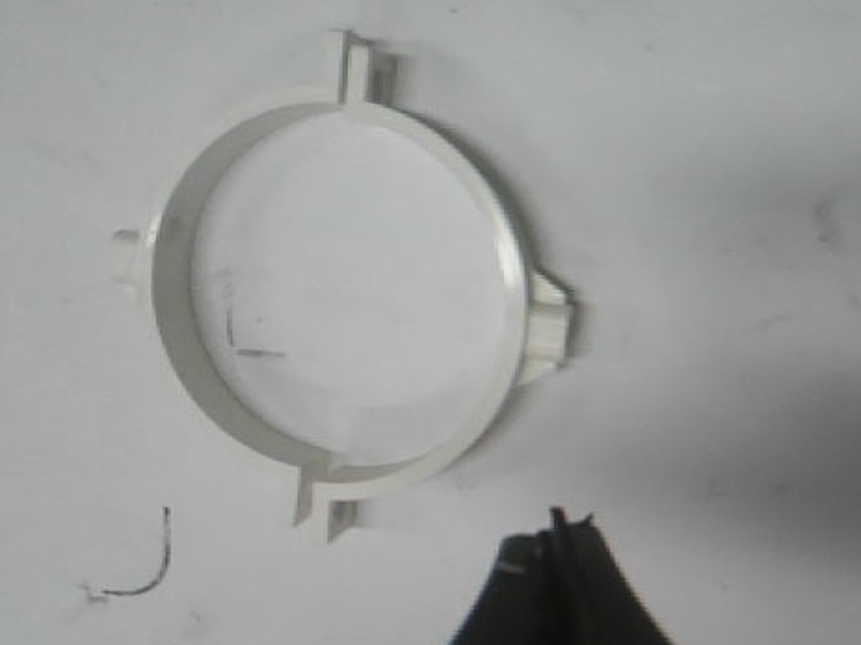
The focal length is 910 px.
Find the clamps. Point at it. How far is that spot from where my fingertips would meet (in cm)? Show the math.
Where the fingertips would meet: pixel (562, 603), depth ≈ 11.7 cm
Clamps: pixel (335, 290), depth ≈ 29.0 cm
Forward = object depth − fingertip depth = 29.0 − 11.7 = 17.3 cm
Right of the fingertips ≈ -6.7 cm
Down from the fingertips ≈ -5.1 cm
Total distance = √(forward² + right² + down²) = √(17.3² + (-6.7)² + (-5.1)²) = 19.2 cm
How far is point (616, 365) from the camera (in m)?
0.279
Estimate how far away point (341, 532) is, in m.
0.297
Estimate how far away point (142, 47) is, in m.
0.293
